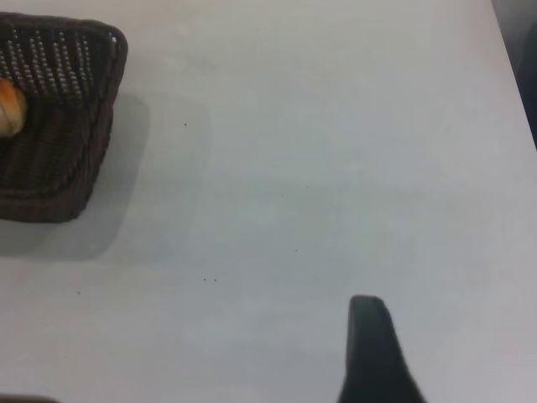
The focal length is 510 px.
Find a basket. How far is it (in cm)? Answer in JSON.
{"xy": [59, 143], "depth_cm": 50.8}
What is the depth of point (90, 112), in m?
0.414
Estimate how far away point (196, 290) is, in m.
0.448
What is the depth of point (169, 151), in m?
0.524
